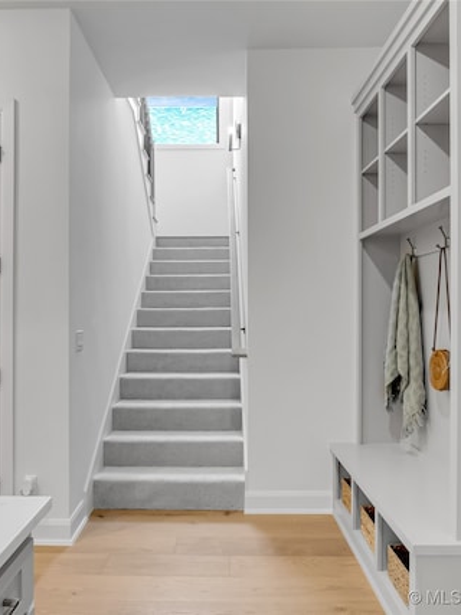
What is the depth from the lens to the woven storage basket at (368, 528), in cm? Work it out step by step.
Edges: (368, 505), (370, 550)
Actual span parallel to the image plane ≈ 20.8 cm
Apparent span = √((370 - 368)² + (550 - 505)²) = 45 px
Focal length ≈ 590 px
Depth = focal length · actual span / apparent span = 590 · 20.8 / 45 = 272.7 cm
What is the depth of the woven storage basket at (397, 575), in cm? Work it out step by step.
Edges: (403, 545), (403, 602)
Actual span parallel to the image plane ≈ 21.9 cm
Apparent span = 602 - 545 = 57 px
Depth = focal length · actual span / apparent span = 590 · 21.9 / 57 = 226.7 cm
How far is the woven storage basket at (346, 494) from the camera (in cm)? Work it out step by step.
Edges: (348, 478), (348, 511)
Actual span parallel to the image plane ≈ 17.9 cm
Apparent span = 511 - 478 = 33 px
Depth = focal length · actual span / apparent span = 590 · 17.9 / 33 = 320.0 cm
